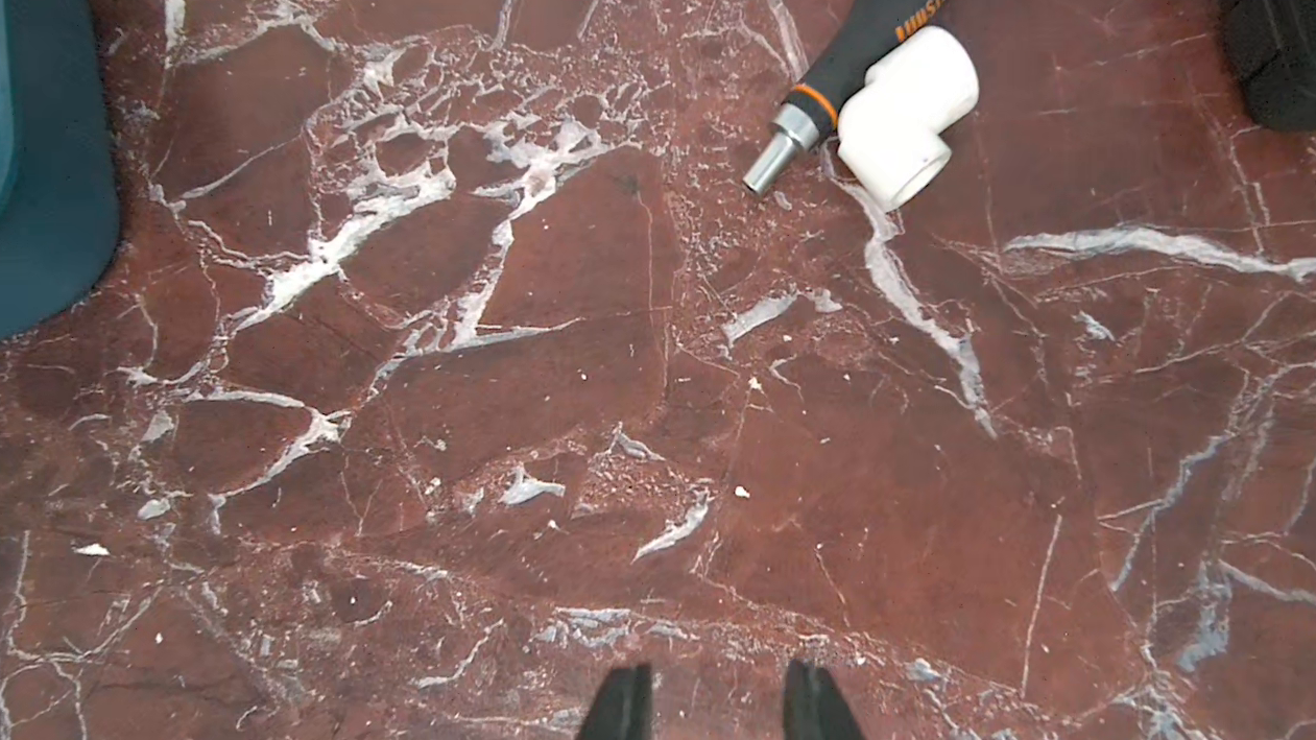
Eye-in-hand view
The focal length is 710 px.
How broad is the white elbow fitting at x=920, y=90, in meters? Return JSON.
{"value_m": 0.061}
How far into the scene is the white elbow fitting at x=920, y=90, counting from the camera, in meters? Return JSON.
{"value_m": 0.282}
